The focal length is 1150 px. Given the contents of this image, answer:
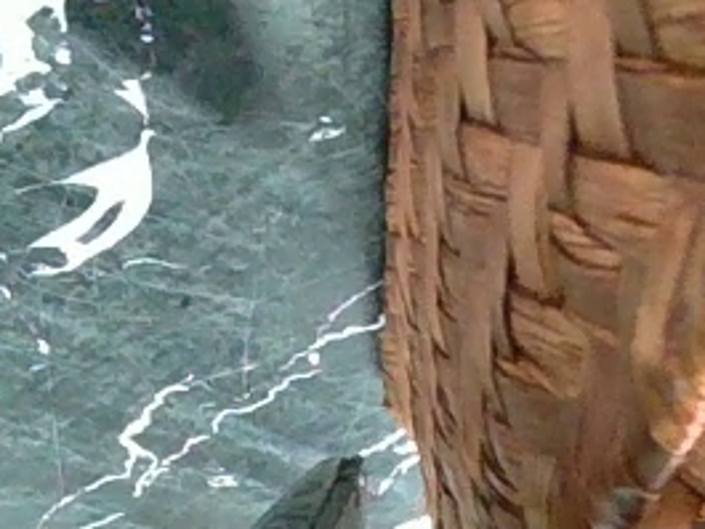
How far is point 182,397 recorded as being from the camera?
0.683 ft

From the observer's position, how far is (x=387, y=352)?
0.630ft

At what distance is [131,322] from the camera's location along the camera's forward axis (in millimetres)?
189

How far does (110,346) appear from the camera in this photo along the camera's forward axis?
19.2 centimetres

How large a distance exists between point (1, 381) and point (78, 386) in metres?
0.01

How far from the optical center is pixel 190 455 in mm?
228

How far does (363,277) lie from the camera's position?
18.8 centimetres

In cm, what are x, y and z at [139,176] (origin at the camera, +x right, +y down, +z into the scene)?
(-2.8, -1.1, 16.1)

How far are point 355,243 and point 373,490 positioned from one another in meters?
0.09

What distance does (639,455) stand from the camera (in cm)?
8.1

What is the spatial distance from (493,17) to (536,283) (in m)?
0.02

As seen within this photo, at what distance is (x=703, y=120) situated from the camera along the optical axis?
7.0 centimetres

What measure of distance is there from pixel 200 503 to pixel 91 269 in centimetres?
8.5

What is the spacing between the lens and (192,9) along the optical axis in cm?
13.9

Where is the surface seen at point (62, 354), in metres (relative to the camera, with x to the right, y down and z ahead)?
(-0.047, 0.015, 0.192)

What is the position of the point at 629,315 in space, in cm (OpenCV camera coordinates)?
(2.0, 0.4, 8.1)
